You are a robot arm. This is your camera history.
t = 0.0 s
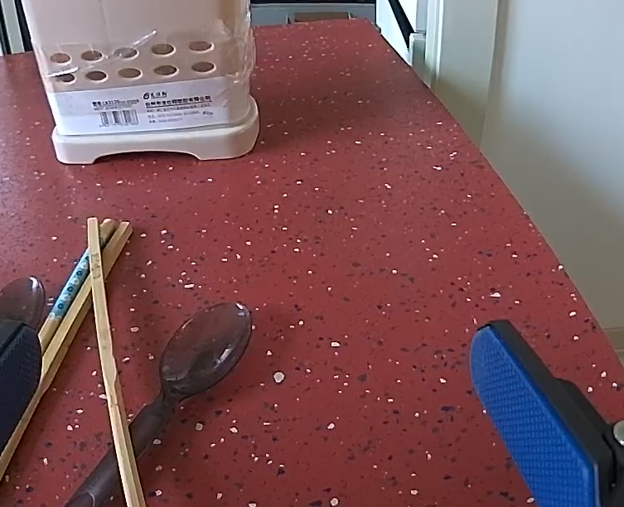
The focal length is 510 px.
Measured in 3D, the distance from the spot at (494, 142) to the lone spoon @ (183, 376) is 55.0 cm.
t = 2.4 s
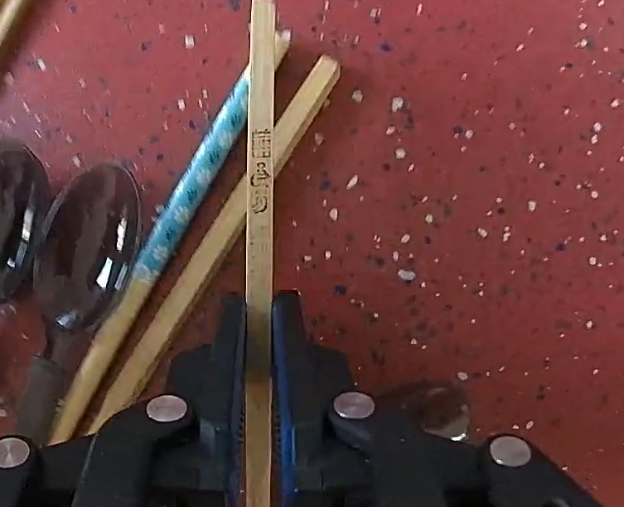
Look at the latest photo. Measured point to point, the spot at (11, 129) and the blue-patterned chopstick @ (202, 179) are 5.9 cm apart.
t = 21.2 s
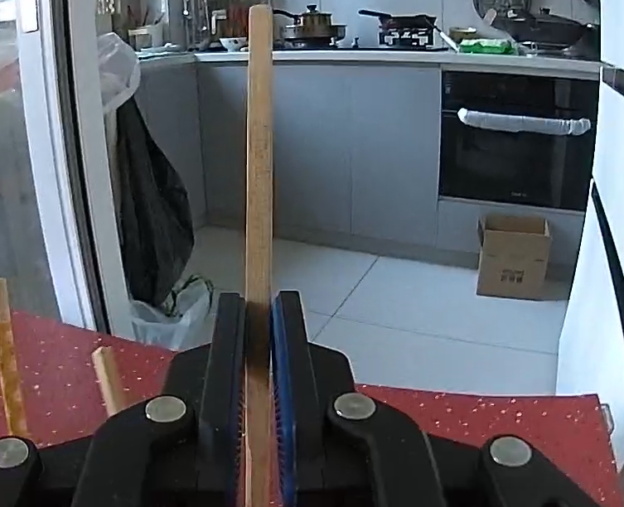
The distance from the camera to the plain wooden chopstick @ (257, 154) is 13.1 cm.
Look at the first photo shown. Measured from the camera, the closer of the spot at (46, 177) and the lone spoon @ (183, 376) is the lone spoon @ (183, 376).
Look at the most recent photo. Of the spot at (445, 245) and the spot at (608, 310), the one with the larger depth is the spot at (445, 245).
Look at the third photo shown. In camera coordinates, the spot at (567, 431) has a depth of 38.3 cm.
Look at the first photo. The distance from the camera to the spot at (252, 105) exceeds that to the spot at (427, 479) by 19.0 cm.
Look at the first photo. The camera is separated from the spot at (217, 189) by 30.3 cm.
